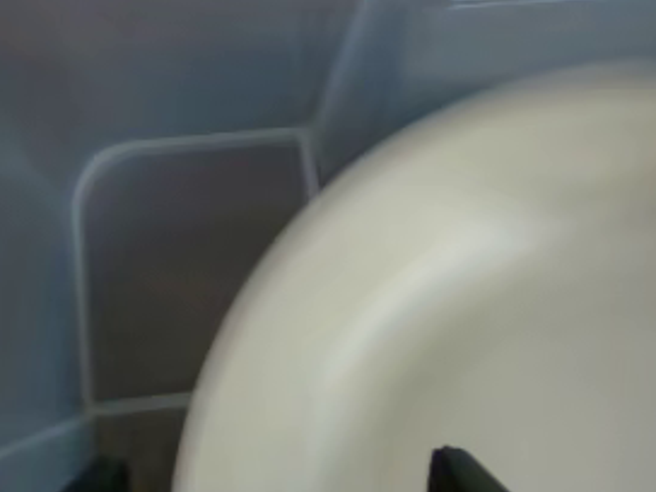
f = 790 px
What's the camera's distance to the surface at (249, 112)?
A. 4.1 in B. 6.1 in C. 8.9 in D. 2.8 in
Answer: C. 8.9 in
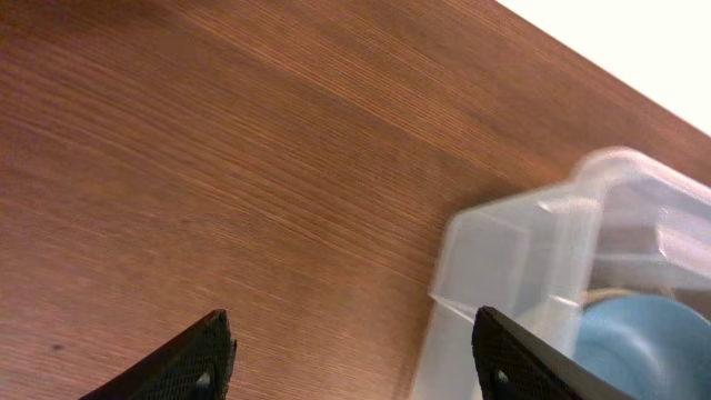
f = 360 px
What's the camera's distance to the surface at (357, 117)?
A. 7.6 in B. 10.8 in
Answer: B. 10.8 in
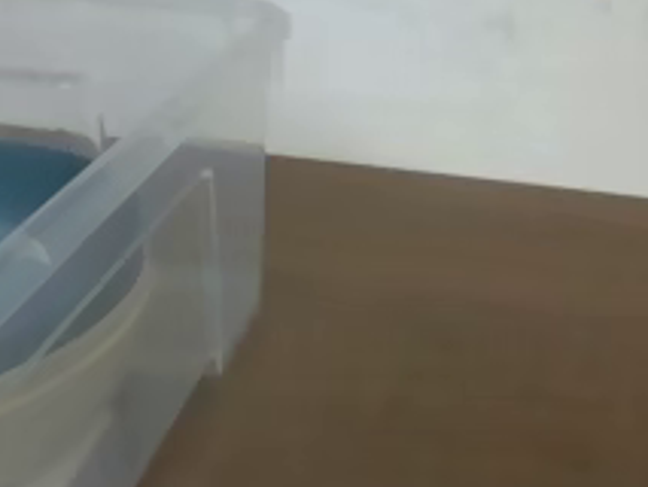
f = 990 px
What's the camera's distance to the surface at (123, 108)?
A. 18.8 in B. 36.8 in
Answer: A. 18.8 in
